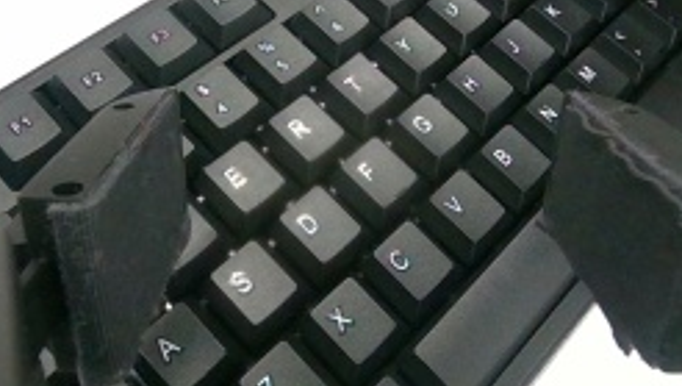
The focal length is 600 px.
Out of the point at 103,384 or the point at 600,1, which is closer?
the point at 103,384

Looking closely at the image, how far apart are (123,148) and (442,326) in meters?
0.07

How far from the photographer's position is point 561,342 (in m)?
0.15

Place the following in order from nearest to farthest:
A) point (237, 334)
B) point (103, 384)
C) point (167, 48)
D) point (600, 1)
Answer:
1. point (103, 384)
2. point (237, 334)
3. point (167, 48)
4. point (600, 1)

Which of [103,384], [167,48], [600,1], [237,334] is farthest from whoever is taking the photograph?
[600,1]

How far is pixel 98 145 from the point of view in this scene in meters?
0.09

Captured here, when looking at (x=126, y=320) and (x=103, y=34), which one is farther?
(x=103, y=34)

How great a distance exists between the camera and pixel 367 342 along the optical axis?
120mm

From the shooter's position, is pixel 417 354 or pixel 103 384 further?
pixel 417 354

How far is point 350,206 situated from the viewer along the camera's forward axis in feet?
0.44

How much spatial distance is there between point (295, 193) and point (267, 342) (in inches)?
1.31

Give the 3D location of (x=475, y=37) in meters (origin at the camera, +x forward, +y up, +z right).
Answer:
(0.160, 0.041, 0.035)

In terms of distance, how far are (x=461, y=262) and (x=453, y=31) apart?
0.06 meters

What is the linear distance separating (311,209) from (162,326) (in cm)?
3.9

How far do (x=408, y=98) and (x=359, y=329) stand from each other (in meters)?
0.06

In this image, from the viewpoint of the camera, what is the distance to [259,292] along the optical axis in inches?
4.74

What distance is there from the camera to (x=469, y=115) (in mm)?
149

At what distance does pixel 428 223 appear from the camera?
0.14 m

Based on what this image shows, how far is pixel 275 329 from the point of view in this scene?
0.397 feet

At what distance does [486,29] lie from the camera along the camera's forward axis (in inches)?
6.36

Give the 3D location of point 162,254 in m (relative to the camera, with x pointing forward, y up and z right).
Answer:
(0.096, -0.010, -0.029)

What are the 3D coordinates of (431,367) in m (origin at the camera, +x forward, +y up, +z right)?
(0.121, -0.035, 0.018)

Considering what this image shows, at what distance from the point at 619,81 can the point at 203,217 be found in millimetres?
112
